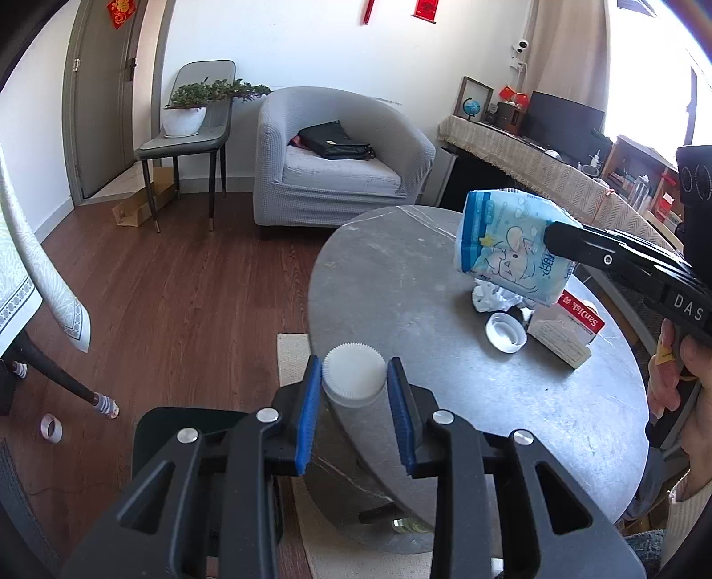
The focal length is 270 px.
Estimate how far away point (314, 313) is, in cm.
19.6
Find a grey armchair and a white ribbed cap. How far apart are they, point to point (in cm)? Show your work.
Grey armchair: at (338, 165), depth ≈ 96.9 cm
White ribbed cap: at (354, 374), depth ≈ 11.8 cm
Difference in the image plane ≈ 53.7 cm
Depth difference = 96.9 − 11.8 = 85.1 cm
Distance = √(difference in the image plane² + depth difference²) = √(53.7² + 85.1²) = 100.6 cm
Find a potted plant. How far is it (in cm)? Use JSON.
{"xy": [185, 120], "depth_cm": 82.8}
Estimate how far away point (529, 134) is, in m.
1.23
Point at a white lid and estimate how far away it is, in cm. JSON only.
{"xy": [506, 333], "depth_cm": 21.6}
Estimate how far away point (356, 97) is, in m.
1.16
